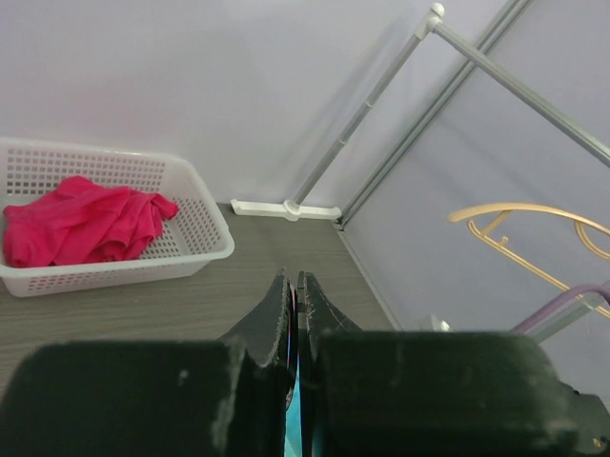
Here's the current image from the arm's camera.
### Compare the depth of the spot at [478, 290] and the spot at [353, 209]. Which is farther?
The spot at [353, 209] is further away.

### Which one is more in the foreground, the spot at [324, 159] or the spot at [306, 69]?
The spot at [306, 69] is closer to the camera.

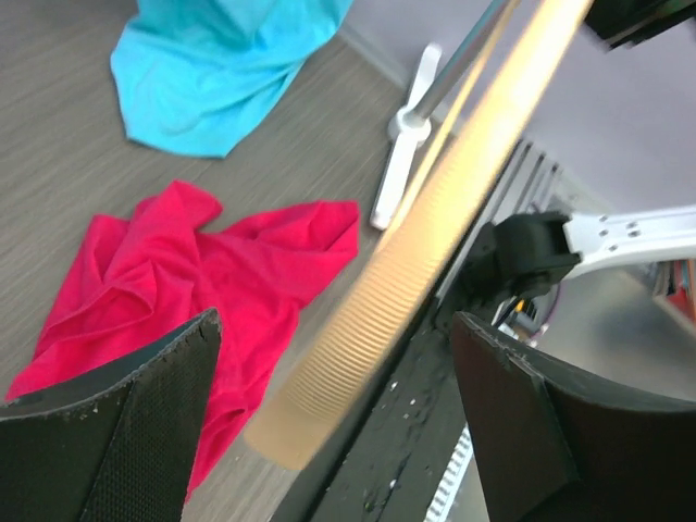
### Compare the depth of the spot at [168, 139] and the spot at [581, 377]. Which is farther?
The spot at [168, 139] is further away.

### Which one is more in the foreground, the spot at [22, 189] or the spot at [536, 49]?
The spot at [536, 49] is closer to the camera.

